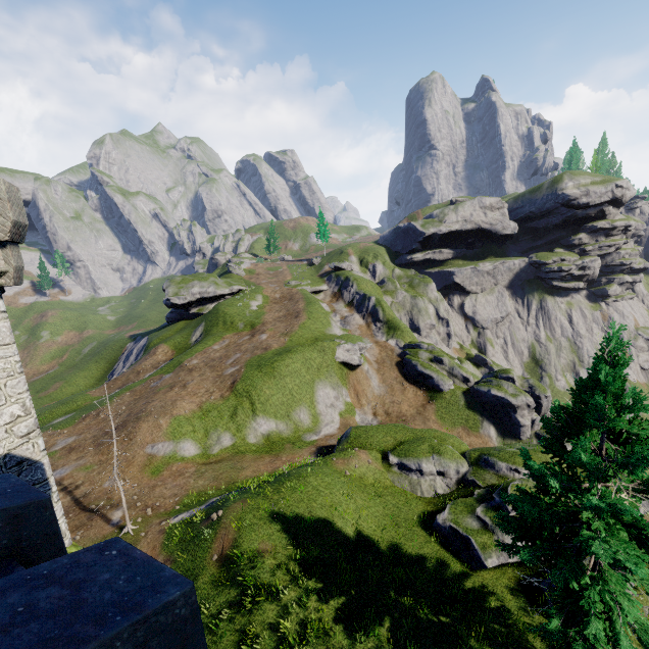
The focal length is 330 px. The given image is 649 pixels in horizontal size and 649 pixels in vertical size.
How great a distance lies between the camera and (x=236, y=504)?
58.5 feet

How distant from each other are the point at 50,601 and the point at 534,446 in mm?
27835

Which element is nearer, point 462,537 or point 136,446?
point 462,537

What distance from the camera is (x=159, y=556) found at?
1718 cm

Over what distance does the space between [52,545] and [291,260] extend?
7615 cm

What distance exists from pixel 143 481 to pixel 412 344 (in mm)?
31818

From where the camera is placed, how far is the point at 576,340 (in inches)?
2478

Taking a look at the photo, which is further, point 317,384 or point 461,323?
point 461,323

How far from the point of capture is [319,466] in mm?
21081

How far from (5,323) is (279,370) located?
2363cm

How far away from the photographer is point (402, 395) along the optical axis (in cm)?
3729

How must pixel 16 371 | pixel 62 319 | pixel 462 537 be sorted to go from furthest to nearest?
pixel 62 319 > pixel 462 537 > pixel 16 371

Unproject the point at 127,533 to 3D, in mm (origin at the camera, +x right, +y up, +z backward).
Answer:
(-11444, -12104, -18939)

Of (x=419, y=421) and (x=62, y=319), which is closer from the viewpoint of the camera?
(x=419, y=421)

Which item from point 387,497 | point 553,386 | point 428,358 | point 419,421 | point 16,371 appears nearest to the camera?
point 16,371

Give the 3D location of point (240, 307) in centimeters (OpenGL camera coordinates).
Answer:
(-1261, 252, -4905)

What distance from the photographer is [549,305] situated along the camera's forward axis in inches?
2563

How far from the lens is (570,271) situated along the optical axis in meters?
63.4

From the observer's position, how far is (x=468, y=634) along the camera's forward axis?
12816 mm

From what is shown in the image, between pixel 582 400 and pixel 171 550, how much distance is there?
784 inches

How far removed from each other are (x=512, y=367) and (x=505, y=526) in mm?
59096

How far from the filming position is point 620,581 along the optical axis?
9.44 metres

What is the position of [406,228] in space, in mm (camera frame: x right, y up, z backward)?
(17652, 20684, -70068)
